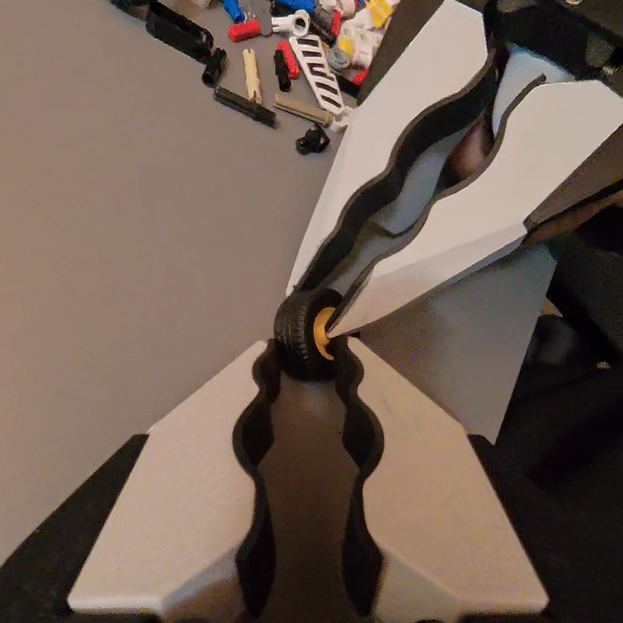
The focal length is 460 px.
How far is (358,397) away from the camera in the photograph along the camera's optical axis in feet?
0.339

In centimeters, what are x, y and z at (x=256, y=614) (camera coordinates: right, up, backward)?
(-1.6, -8.5, -11.6)

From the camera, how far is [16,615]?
56 millimetres

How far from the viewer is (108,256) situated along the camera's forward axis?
0.476ft

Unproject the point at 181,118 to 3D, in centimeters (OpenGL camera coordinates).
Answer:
(-4.6, 6.6, -17.9)

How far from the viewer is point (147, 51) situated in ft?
0.604

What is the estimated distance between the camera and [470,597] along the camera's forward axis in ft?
0.191

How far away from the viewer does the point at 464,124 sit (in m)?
0.160

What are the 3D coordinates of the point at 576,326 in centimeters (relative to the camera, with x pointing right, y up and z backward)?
(21.9, -1.7, -38.2)

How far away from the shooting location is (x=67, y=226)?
0.143 metres

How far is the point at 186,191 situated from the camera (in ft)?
0.551

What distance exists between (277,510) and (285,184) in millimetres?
123

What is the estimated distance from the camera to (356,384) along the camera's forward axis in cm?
11.1
